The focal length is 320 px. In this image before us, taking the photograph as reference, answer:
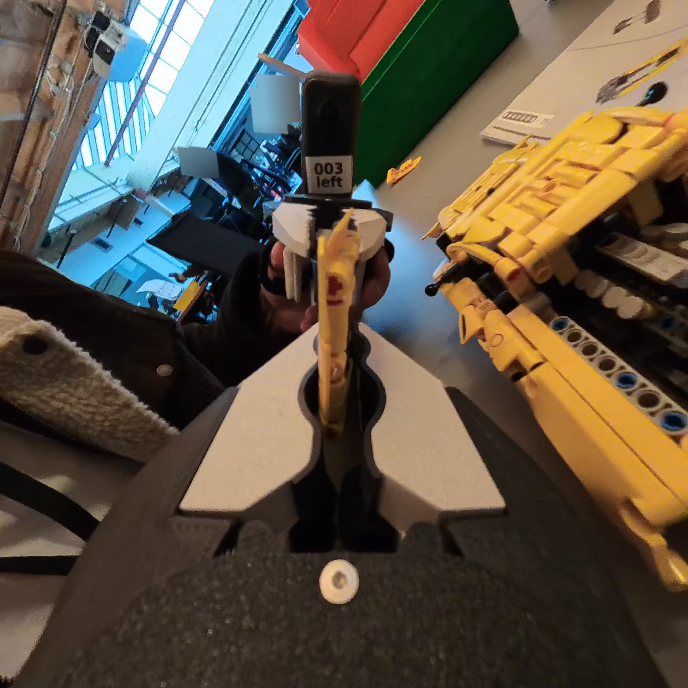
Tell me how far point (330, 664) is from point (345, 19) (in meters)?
1.179

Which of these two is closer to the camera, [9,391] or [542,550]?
[542,550]

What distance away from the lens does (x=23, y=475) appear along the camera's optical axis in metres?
0.233

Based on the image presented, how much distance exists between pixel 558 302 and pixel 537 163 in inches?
2.46

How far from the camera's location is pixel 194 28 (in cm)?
508.4

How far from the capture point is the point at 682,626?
8.9 centimetres

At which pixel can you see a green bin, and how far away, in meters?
[431,77], 0.472 meters

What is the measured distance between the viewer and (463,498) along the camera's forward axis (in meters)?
0.064

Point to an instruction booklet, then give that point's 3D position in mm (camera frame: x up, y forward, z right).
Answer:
(627, 56), at (211, 247, 210)

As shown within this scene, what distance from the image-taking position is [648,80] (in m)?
0.203

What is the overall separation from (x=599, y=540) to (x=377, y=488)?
103 millimetres

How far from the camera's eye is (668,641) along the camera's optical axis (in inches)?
3.51

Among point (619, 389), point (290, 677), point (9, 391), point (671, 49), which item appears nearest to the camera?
point (290, 677)

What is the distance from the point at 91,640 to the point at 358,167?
597 mm

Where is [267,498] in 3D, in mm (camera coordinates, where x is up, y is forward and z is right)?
(-31, 64, -15)

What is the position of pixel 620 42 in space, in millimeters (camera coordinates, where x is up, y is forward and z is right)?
(235, 263, 217)

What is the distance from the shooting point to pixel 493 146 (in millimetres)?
334

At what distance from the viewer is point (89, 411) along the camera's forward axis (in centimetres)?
26.3

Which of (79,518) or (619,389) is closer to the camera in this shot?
(619,389)

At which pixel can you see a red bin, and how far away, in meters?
(360,18), 0.857 meters
